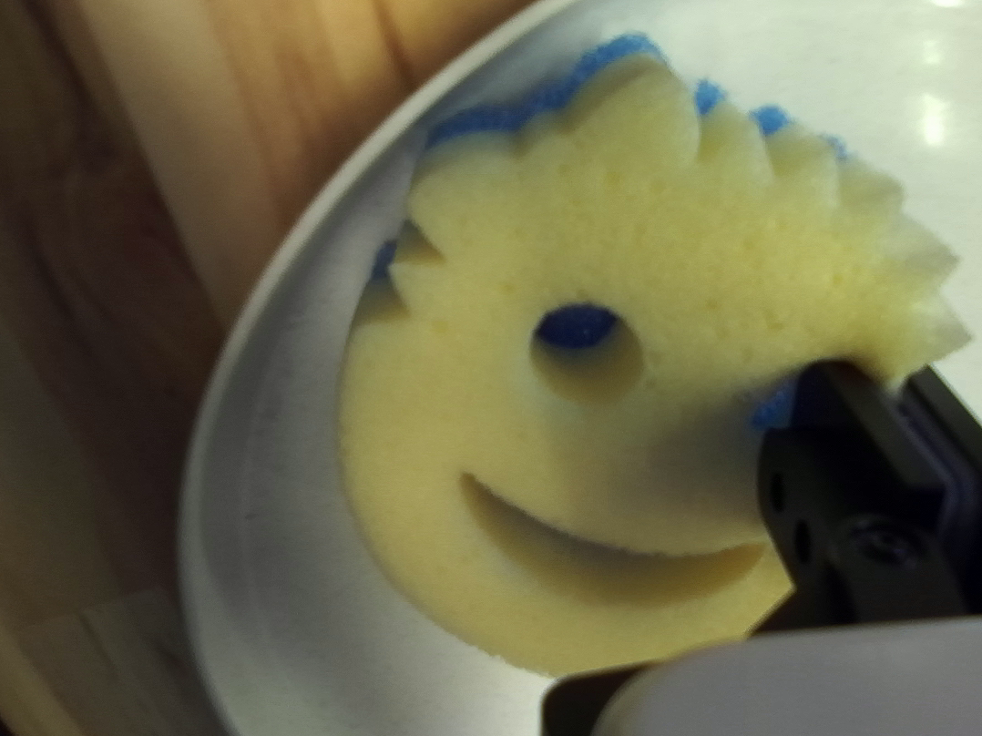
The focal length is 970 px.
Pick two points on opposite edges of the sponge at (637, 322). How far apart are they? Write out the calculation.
True size ≈ 10.1 cm
Endpoints: (431, 616), (784, 115)
Size in the image = √((784 − 431)² + (616 − 115)²) = 613 px
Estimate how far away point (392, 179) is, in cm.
16.4
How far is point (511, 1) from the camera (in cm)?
16.0
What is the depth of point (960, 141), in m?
0.184
